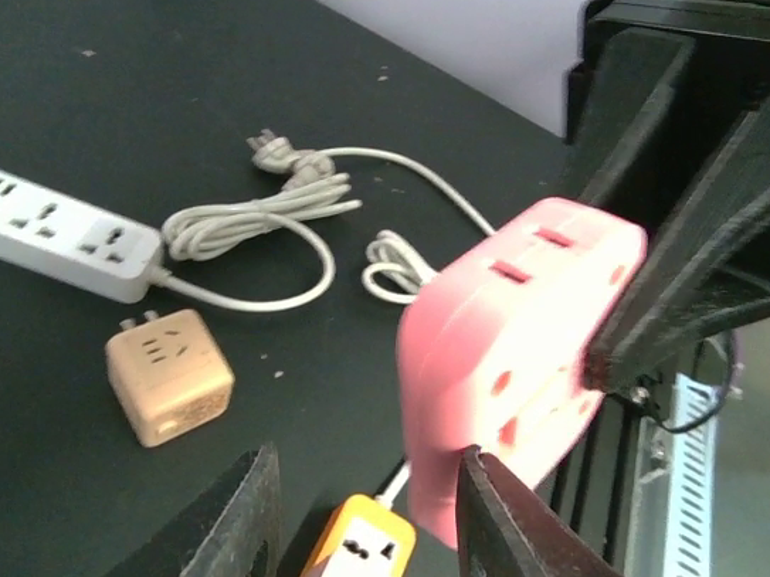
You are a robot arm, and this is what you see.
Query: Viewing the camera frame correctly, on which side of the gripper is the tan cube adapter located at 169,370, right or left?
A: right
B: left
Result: B
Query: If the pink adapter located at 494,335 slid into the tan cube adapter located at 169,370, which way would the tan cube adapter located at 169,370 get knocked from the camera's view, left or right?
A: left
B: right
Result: A
